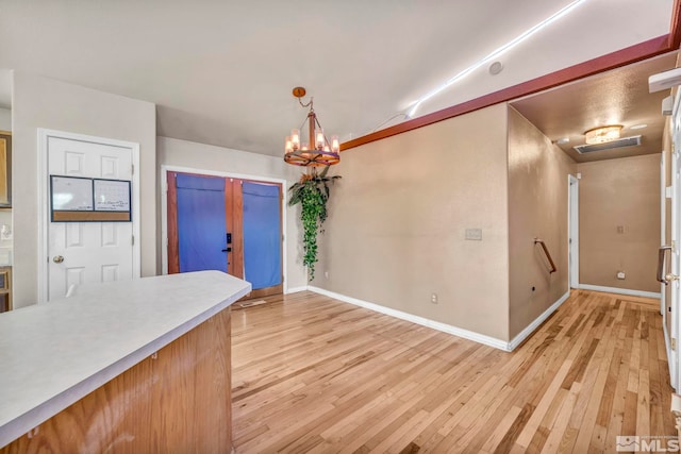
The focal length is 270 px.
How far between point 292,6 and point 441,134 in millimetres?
2104

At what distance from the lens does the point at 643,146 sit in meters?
4.20

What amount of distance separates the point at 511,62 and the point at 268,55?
248 centimetres

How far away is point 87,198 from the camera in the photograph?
2697mm

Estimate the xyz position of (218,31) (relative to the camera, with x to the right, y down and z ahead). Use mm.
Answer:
(-1054, -1694, 2322)

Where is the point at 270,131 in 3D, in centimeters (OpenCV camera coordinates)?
(-106, -146, 410)

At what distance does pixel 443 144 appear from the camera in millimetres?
3312

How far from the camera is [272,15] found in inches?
87.8

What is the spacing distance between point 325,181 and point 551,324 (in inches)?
157

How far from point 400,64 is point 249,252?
149 inches

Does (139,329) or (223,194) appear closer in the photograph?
(139,329)

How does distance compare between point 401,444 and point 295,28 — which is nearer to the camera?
point 401,444

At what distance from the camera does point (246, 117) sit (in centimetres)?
366

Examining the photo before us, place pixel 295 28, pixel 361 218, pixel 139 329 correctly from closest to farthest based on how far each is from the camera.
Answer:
1. pixel 139 329
2. pixel 295 28
3. pixel 361 218

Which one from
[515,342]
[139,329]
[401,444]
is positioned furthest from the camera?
[515,342]

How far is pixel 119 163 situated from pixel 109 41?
3.73 ft

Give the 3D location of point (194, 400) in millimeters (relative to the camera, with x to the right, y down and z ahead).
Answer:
(-635, 753, 1165)

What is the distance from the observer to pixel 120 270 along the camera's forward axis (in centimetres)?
288

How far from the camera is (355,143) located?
14.4 feet

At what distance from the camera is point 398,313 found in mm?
3852

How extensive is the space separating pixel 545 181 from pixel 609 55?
187 centimetres

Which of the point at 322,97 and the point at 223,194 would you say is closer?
the point at 322,97

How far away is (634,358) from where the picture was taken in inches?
102
